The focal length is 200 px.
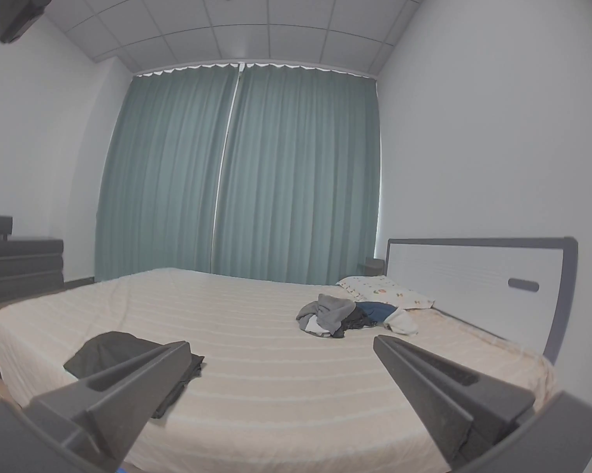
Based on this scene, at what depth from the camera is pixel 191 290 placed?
1111mm

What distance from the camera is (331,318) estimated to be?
29.09 inches

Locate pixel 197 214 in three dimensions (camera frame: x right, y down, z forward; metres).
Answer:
(-1.022, -0.237, 1.963)

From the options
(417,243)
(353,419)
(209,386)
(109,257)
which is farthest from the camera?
(109,257)

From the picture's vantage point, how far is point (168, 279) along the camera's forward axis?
122.4cm

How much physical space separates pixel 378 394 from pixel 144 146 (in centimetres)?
290.8

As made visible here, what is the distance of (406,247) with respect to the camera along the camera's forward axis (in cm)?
151.7

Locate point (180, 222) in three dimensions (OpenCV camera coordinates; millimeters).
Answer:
(-1227, -151, 1946)

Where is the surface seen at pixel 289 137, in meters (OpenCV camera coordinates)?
(-0.053, -1.055, 2.041)

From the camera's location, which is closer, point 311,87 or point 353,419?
point 353,419

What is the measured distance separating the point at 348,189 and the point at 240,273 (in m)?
1.422

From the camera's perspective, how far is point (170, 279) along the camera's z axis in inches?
48.47

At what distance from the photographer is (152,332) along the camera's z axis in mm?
537

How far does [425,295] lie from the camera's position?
119.5 centimetres

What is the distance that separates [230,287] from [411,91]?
2213mm

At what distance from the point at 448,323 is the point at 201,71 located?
3.396 m

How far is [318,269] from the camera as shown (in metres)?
2.072

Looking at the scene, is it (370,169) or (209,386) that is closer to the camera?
(209,386)

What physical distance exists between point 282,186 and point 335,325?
158.5 cm

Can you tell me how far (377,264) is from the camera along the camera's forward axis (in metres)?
1.946

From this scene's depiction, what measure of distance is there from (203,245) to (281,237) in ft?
2.706

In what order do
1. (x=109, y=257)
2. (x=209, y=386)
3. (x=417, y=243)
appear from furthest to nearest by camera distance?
1. (x=109, y=257)
2. (x=417, y=243)
3. (x=209, y=386)
